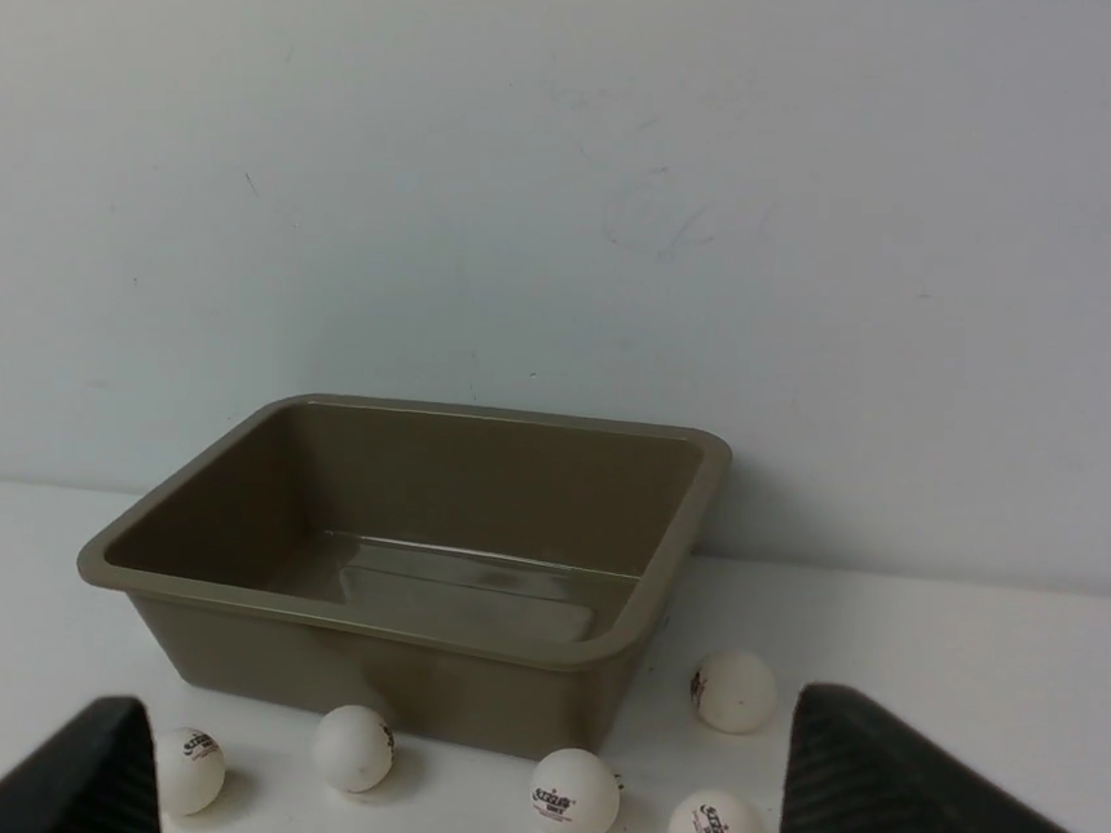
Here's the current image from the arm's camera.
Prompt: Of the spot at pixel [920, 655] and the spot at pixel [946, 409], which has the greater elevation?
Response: spot at pixel [946, 409]

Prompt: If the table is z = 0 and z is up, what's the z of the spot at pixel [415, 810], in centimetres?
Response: 0.0

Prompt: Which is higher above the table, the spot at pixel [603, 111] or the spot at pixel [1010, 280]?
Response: spot at pixel [603, 111]

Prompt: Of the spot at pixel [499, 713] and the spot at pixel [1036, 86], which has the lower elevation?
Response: spot at pixel [499, 713]

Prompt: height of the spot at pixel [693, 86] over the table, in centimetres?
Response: 27.6

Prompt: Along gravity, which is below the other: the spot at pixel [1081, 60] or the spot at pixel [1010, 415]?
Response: spot at pixel [1010, 415]

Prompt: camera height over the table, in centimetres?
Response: 39.8

